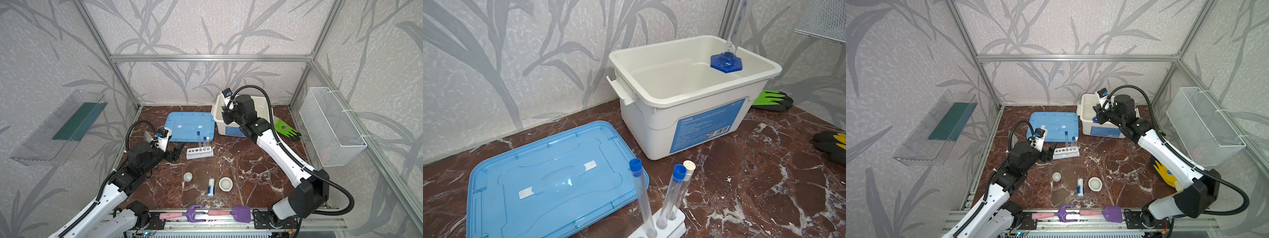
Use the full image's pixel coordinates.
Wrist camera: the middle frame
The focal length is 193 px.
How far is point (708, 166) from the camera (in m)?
0.448
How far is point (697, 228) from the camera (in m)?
0.352
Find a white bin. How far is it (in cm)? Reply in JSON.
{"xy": [651, 108], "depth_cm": 34.4}
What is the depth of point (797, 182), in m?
0.419
